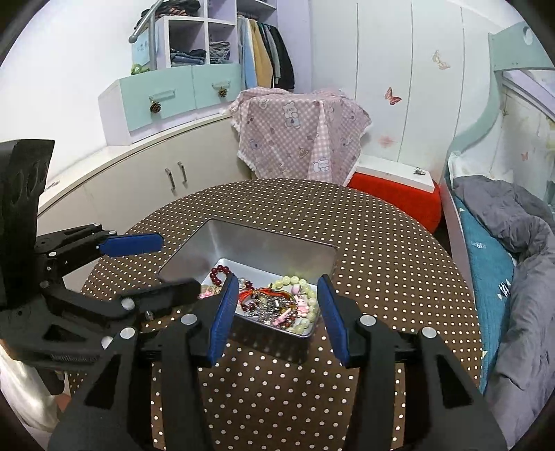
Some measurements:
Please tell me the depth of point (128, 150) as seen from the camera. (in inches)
23.6 inches, roughly.

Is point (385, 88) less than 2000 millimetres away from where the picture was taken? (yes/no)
yes

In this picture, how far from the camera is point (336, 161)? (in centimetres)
104.6 centimetres, roughly.

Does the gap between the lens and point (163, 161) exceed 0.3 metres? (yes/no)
yes

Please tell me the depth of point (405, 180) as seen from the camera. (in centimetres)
116.3 centimetres from the camera.

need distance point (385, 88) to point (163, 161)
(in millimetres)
Roughly 1447 millimetres in a straight line.

